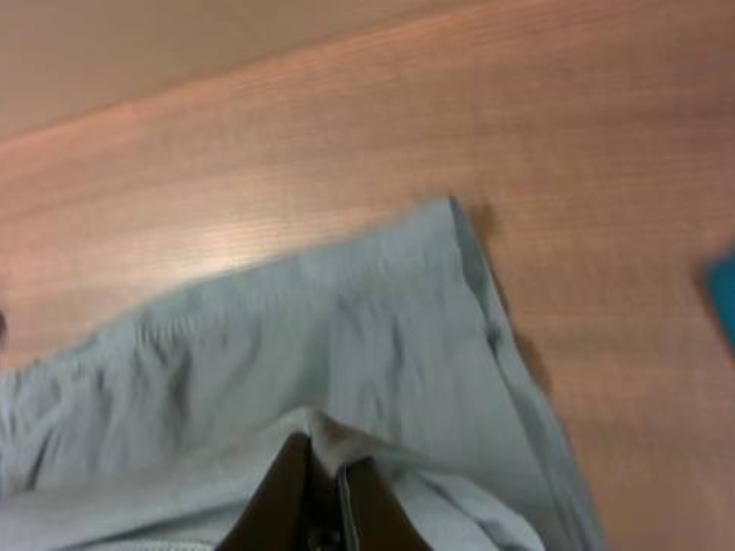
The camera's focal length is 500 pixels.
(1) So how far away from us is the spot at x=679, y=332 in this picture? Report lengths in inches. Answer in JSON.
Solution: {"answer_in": 10.2}
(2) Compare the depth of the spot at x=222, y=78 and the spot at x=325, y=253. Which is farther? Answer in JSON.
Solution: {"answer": "spot at x=222, y=78"}
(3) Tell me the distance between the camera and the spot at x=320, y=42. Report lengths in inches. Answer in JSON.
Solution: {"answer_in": 14.8}
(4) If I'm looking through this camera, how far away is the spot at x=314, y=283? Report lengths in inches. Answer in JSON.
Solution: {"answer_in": 13.4}
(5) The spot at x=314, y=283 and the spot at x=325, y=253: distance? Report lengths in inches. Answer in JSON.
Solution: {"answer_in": 0.9}
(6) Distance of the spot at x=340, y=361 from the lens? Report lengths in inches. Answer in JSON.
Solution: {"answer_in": 12.7}
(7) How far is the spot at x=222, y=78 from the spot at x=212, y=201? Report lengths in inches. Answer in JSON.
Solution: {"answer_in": 4.2}
